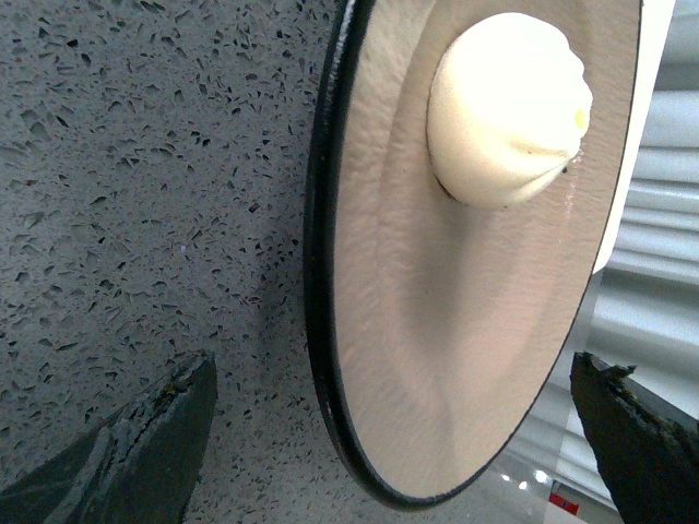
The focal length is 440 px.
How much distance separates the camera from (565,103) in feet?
0.384

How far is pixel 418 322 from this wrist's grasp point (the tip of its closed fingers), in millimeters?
65

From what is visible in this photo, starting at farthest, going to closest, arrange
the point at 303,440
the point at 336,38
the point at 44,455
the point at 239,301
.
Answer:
the point at 303,440 → the point at 239,301 → the point at 44,455 → the point at 336,38

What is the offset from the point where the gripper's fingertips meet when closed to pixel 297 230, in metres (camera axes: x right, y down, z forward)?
(-0.024, -0.034, 0.033)

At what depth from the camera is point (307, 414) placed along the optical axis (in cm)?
15.7

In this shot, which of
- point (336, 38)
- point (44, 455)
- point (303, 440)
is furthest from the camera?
point (303, 440)

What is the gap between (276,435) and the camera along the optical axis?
146mm

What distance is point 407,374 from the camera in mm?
148

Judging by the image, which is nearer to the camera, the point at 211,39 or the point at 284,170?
the point at 211,39

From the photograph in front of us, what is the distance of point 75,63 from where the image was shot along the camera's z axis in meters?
0.081

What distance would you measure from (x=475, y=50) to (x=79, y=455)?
12.8cm

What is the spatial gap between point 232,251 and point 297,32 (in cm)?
6.2

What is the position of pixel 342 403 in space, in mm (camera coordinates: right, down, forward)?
(-1, 26, 83)

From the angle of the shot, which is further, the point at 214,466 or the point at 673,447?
the point at 214,466

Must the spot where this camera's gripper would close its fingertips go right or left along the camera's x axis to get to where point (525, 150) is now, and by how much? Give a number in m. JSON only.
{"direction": "right", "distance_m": 0.040}

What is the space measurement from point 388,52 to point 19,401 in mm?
99

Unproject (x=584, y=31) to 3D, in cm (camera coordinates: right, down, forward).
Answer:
(10.3, -10.4, 18.9)

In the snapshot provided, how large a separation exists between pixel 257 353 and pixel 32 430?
5.7cm

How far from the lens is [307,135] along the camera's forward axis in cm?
12.9

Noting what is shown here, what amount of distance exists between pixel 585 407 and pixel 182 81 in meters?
0.115

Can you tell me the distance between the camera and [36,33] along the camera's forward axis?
76 mm

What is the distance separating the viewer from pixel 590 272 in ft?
0.779

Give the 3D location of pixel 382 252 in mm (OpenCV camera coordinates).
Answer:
(10, -5, 134)

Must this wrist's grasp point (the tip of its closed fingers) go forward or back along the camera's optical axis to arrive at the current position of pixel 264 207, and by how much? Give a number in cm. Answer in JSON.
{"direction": "forward", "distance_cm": 2.2}

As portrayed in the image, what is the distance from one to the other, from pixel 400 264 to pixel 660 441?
0.278 ft

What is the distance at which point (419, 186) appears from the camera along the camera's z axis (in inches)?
5.63

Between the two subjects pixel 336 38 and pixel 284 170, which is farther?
pixel 284 170
